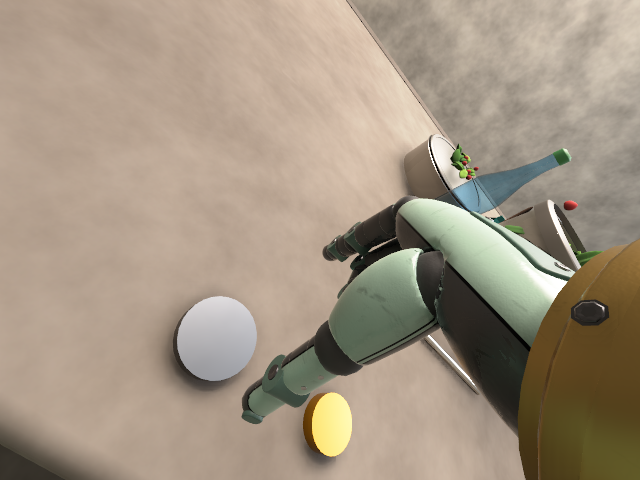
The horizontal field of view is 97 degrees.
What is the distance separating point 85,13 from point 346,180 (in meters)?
0.363

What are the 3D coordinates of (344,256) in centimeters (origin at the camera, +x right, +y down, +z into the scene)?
(1.4, 1.0, 16.6)

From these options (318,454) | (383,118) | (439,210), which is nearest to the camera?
(439,210)

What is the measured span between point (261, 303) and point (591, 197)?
11.130 ft

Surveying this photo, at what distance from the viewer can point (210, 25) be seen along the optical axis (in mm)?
399

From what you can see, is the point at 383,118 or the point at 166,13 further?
the point at 383,118

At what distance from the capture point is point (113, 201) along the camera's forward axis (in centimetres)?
23.5

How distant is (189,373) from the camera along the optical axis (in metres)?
0.219

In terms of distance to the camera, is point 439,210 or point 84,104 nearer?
point 439,210

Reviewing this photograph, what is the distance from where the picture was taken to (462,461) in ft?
1.298

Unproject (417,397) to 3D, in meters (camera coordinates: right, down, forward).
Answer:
(0.134, 0.216, 0.386)

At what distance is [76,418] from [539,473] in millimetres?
242

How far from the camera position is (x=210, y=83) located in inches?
14.06

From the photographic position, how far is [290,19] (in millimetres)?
564

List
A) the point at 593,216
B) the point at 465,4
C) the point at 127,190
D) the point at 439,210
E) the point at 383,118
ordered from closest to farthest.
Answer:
the point at 439,210
the point at 127,190
the point at 383,118
the point at 465,4
the point at 593,216

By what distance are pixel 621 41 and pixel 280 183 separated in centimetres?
288.6

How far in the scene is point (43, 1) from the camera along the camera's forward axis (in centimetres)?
26.0

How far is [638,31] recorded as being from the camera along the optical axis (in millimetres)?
1848

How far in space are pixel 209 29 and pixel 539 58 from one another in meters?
2.702

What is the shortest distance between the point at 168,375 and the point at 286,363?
0.164 m

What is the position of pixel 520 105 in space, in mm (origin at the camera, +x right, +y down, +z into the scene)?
(1655, -1110, 2322)

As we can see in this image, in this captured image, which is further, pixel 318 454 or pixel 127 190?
pixel 318 454

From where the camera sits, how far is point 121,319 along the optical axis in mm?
209
